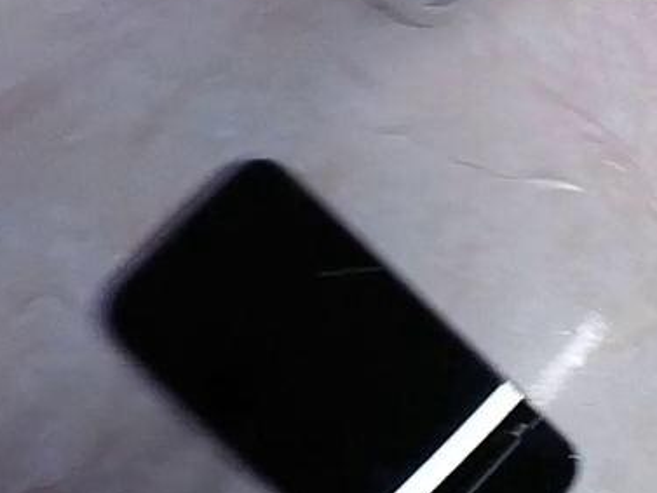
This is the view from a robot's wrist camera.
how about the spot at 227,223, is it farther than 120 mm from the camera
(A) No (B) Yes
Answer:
B
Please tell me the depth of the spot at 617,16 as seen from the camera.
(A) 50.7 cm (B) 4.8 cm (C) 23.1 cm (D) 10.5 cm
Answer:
C
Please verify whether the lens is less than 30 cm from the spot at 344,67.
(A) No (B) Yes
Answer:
B
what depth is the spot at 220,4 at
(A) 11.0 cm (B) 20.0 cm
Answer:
B
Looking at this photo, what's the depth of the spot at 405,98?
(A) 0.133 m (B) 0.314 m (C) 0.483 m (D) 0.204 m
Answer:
D
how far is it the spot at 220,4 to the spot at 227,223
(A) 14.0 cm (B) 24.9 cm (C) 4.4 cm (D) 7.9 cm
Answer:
D
